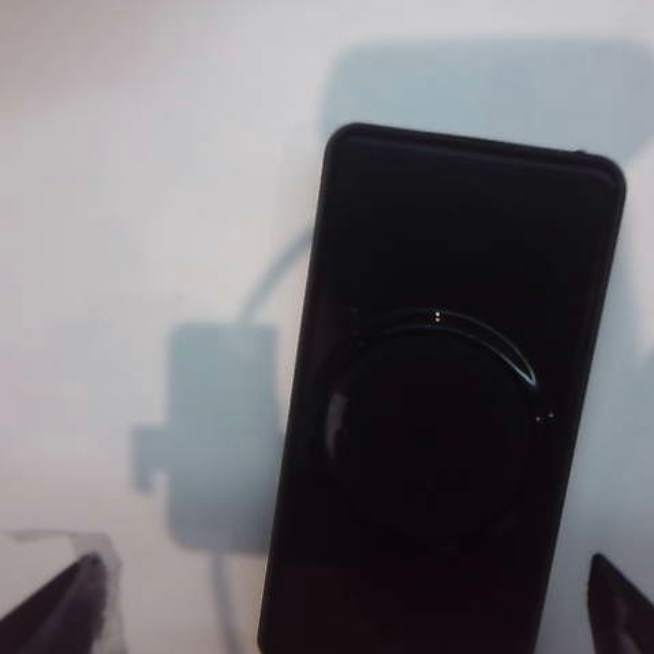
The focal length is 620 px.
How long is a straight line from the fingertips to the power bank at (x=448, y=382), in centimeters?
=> 6.0
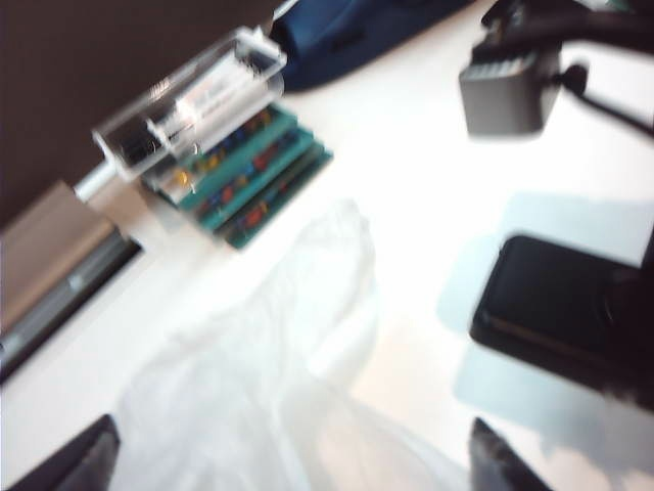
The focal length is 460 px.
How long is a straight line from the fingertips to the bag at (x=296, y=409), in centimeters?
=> 21.2
